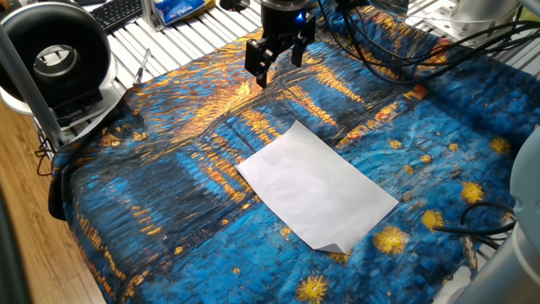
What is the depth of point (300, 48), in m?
0.717
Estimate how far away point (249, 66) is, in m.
0.673
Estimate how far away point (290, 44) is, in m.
0.690
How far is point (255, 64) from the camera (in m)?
0.656
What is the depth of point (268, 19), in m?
0.619
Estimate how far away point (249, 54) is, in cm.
65.3
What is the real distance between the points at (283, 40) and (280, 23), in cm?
4.5
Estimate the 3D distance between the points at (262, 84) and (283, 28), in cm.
12.2
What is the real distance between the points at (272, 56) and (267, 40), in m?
0.031
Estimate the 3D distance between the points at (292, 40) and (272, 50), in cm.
4.5
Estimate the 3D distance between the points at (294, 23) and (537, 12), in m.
0.343
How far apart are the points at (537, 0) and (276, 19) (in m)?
0.357
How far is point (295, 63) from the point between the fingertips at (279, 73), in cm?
4.2
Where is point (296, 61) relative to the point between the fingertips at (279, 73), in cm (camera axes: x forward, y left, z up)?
0.9, -3.3, 2.6
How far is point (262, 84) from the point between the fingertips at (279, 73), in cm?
5.0
